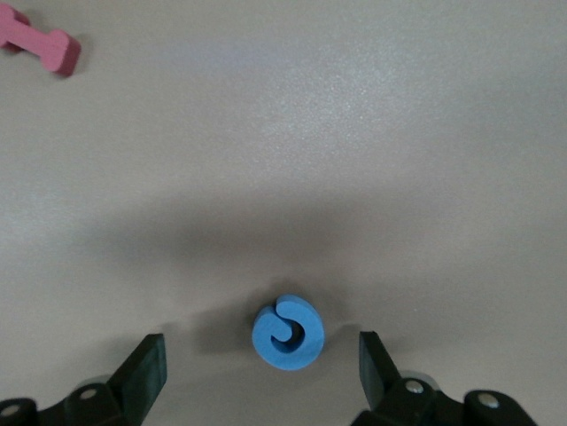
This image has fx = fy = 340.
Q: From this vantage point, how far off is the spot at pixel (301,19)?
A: around 14.4 centimeters
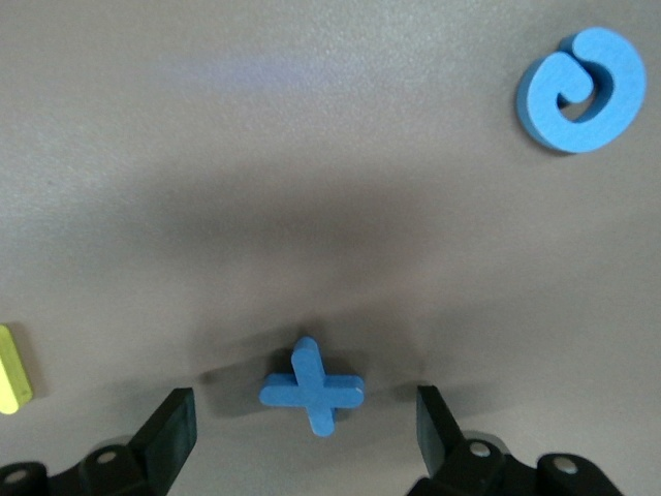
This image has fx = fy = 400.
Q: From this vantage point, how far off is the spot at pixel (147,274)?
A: around 13.9 centimeters
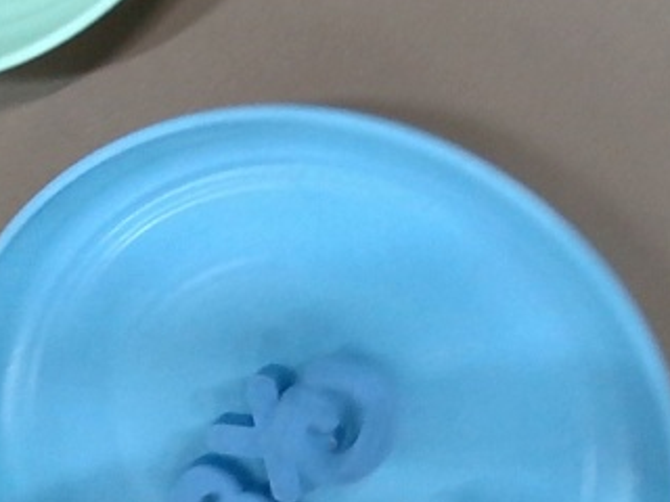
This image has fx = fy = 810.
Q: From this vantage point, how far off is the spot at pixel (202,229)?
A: around 21.9 centimeters
